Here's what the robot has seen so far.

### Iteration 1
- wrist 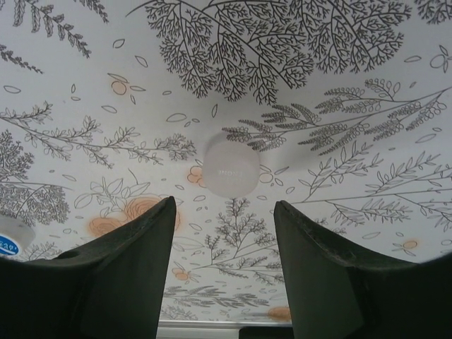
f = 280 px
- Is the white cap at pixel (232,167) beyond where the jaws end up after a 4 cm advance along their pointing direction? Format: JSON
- {"estimate": false}

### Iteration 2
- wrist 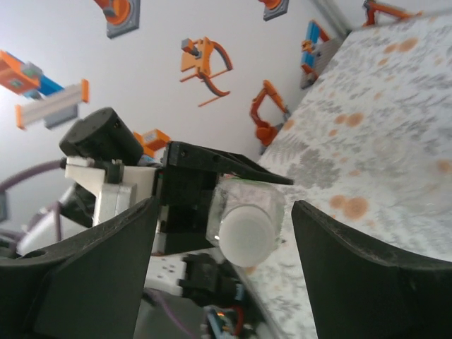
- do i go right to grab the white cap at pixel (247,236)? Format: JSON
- {"estimate": true}

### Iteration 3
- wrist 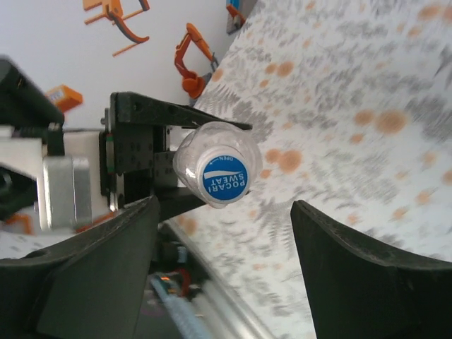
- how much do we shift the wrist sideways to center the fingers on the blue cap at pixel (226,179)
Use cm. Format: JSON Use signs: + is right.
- {"right_cm": 0.1}

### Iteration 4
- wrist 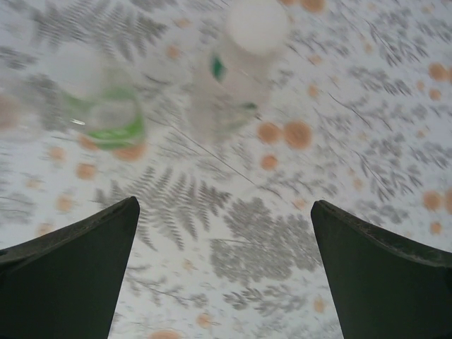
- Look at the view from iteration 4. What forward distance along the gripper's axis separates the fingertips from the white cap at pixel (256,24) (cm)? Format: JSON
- {"estimate_cm": 7.7}
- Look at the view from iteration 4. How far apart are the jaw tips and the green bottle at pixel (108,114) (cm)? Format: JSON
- {"estimate_cm": 14.3}
